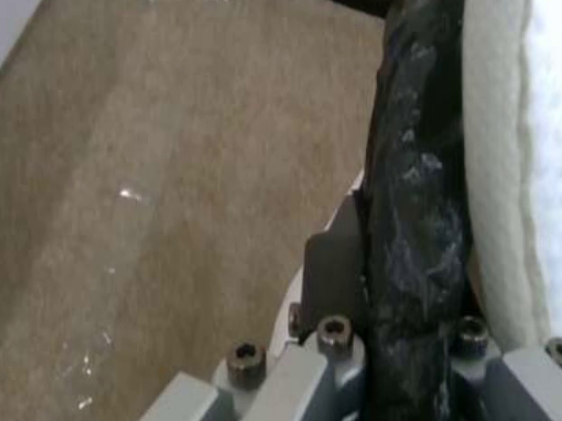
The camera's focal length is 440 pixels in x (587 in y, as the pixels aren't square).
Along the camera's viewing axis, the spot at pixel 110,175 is 0.612 m out.
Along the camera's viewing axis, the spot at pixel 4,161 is 0.602 m out.
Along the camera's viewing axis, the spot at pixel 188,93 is 0.683 m out.
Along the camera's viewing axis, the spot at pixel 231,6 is 0.771 m out.
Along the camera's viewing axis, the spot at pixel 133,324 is 0.535 m out.
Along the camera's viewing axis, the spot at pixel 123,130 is 0.643 m out.
